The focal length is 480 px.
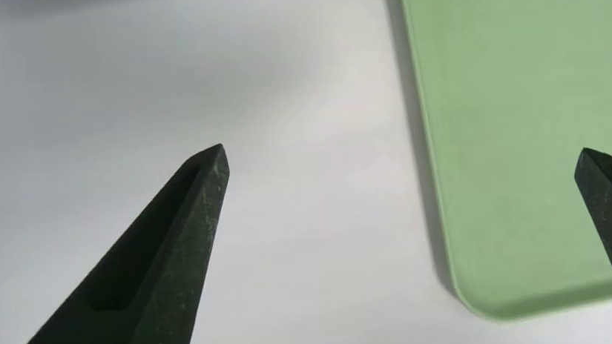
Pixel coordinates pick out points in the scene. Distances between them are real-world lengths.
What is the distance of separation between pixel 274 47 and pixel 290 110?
0.118 feet

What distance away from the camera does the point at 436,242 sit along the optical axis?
0.920ft

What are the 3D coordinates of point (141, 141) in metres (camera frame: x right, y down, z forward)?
(-0.093, -0.018, 0.287)

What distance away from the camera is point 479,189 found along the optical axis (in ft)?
0.893

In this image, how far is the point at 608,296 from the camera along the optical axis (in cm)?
26.8

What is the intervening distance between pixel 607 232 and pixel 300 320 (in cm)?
21.9

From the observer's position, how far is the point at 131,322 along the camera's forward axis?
7.6 cm

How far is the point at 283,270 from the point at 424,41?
0.515ft

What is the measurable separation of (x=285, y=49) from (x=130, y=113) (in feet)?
0.314

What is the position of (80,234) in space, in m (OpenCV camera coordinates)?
(-0.131, 0.037, 0.298)

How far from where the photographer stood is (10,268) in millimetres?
305

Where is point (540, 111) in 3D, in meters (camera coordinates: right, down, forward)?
(0.136, -0.035, 0.263)

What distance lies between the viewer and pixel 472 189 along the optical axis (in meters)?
0.273

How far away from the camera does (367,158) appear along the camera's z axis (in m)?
0.277

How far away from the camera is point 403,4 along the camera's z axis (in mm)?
262

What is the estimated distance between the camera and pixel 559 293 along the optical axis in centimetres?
27.6

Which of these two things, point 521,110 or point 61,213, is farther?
point 61,213

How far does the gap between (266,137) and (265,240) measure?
61 mm

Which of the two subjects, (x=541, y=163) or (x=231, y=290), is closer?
(x=541, y=163)

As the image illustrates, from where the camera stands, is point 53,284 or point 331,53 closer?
point 331,53

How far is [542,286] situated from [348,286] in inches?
4.72
